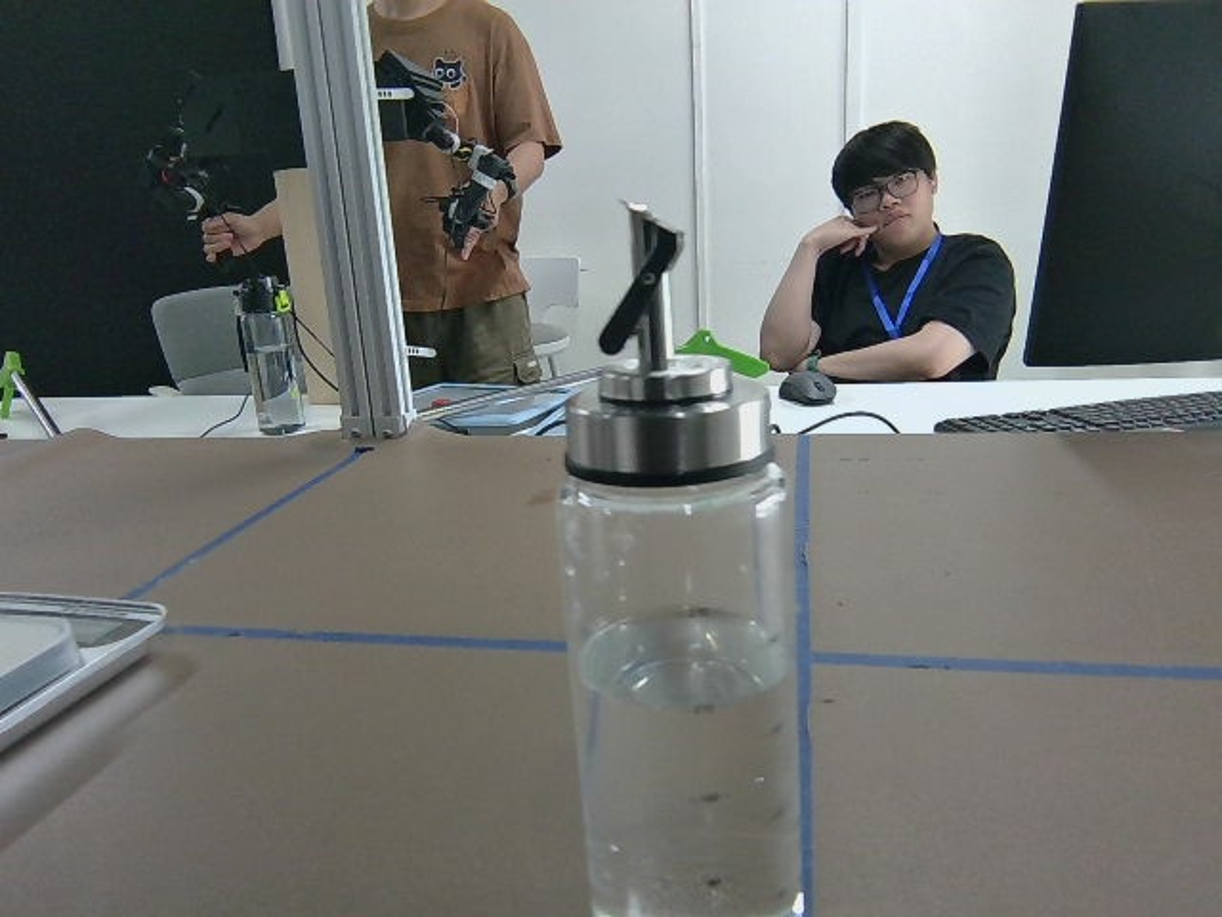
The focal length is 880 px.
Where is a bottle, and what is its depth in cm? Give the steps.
Location: (264, 304)
Edges: (247, 359), (297, 350)
Apparent span = sqrt((297 - 247)^2 + (359 - 350)^2) = 51 px
True span ≈ 7.4 cm
Distance = focal length * true span / apparent span = 880 * 7.4 / 51 = 127.7 cm
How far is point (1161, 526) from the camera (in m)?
0.545
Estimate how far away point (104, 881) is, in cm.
29.9
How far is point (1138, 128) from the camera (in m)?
0.767
